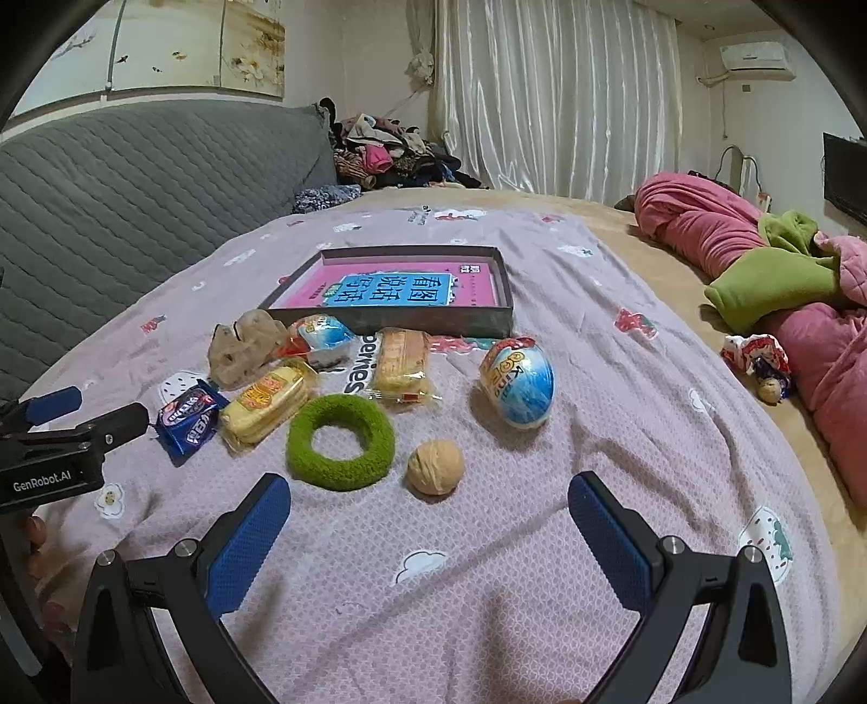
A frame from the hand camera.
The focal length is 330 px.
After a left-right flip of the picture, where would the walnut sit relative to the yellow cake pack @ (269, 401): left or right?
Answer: left
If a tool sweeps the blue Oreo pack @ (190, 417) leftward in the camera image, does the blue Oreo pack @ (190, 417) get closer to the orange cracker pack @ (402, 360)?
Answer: no
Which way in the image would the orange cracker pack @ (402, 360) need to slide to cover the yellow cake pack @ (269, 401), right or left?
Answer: left
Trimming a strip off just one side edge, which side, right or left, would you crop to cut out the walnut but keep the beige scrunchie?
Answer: right
